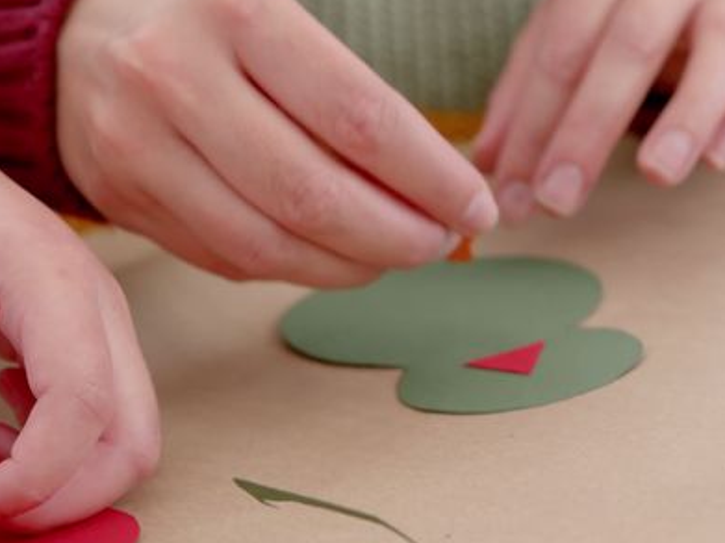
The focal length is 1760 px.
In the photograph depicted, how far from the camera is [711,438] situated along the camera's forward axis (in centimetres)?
43

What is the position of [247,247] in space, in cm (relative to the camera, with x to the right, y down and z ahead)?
(-3, -1, 50)

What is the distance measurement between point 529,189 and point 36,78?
0.17 metres

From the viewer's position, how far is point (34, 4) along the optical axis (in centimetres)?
59

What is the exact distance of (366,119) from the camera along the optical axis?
48 cm

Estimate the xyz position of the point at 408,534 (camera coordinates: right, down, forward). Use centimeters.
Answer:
(1, 6, 40)

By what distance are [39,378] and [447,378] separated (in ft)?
0.40

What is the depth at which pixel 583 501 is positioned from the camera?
0.41 metres

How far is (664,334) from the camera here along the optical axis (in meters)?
0.50

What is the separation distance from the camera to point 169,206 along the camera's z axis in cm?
52

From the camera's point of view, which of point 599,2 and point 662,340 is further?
point 599,2

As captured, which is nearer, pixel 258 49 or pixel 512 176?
pixel 258 49

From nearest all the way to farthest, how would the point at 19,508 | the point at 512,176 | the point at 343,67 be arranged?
the point at 19,508, the point at 343,67, the point at 512,176

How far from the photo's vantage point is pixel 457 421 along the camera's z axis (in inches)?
18.3

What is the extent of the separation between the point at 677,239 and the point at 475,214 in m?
0.12

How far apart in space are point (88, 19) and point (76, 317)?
17cm

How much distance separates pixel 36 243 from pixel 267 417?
8cm

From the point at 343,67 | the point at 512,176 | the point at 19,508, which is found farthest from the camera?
the point at 512,176

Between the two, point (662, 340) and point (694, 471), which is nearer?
point (694, 471)

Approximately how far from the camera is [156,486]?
44 cm

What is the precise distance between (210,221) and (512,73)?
0.57 ft

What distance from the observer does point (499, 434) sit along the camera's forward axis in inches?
17.8

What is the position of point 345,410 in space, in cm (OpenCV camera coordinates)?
(0, 4, 48)
